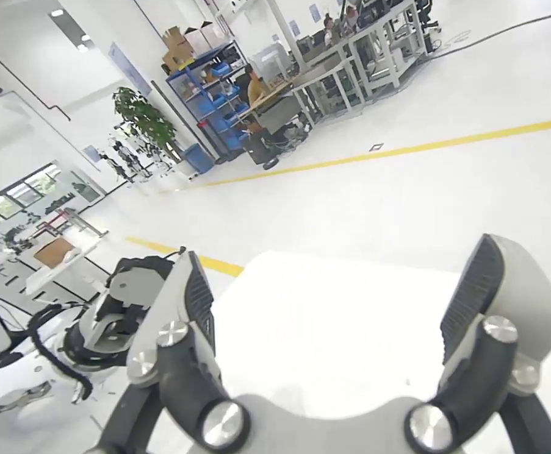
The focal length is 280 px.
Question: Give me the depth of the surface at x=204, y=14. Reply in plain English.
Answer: Maybe 7.7 m.

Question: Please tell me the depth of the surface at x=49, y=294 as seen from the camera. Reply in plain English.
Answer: 3.3 m.

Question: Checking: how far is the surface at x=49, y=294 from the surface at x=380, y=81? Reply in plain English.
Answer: About 4.5 m, straight-line.

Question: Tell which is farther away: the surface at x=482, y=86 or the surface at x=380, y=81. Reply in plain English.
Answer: It would be the surface at x=380, y=81.

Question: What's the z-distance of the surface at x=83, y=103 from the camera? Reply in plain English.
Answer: It's about 7.8 m away.

